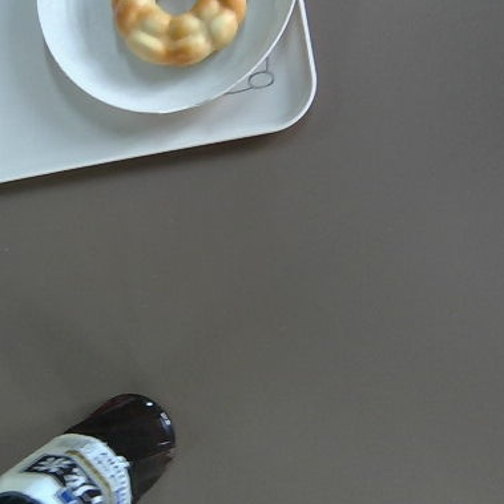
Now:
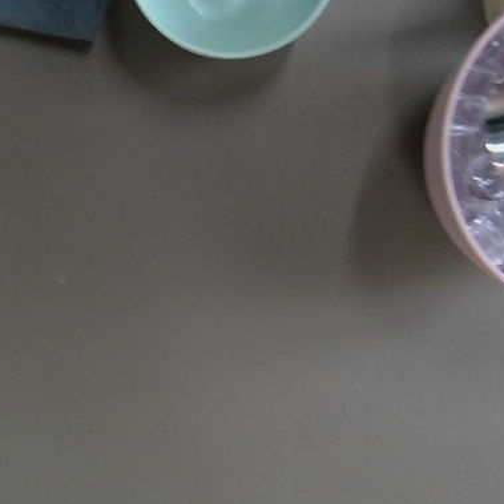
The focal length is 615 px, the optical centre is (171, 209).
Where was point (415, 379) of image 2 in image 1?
out of view
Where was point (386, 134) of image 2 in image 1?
out of view
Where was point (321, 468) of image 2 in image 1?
out of view
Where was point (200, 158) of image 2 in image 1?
out of view
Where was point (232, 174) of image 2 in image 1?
out of view
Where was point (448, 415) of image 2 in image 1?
out of view
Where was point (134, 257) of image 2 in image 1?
out of view
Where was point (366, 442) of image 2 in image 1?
out of view
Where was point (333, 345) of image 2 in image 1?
out of view
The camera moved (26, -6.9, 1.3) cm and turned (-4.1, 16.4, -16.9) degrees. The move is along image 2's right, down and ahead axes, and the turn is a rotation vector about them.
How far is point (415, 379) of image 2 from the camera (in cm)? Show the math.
Match in image 1: out of view, so can't triangulate
Depth by eye ≈ 43.8 cm
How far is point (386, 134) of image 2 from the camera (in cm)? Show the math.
Match in image 1: out of view, so can't triangulate
Depth by eye ≈ 44.0 cm
